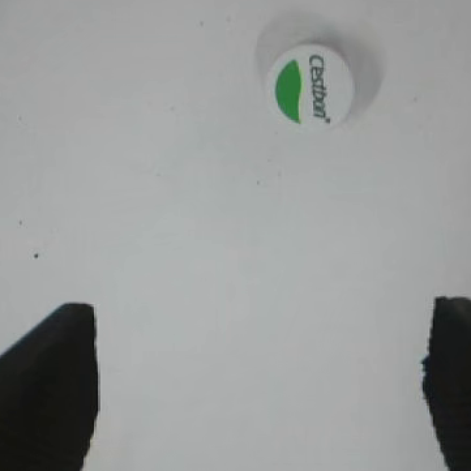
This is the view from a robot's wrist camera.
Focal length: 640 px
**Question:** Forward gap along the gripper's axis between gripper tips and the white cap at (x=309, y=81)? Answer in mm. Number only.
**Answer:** 105

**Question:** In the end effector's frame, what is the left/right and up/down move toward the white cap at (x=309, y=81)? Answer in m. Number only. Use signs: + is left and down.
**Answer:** (-0.017, -0.027)

